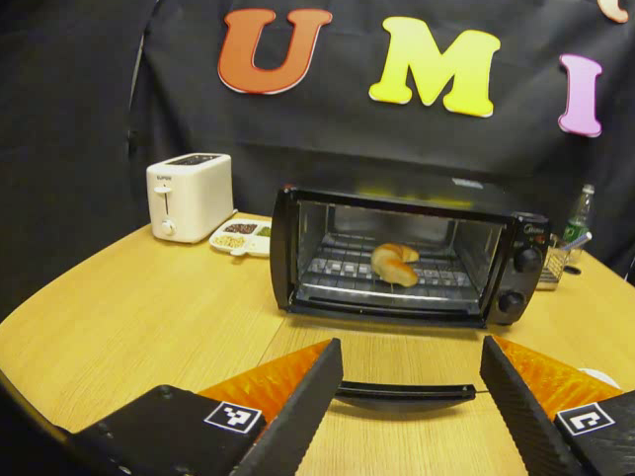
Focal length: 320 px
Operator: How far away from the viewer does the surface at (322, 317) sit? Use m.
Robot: 0.407
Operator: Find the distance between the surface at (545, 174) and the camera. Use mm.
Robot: 670
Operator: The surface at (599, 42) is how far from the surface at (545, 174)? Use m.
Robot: 0.556
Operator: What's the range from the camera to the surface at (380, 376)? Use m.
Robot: 0.302
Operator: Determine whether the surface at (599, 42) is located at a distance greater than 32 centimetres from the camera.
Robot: yes
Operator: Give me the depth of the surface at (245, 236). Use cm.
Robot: 60.4
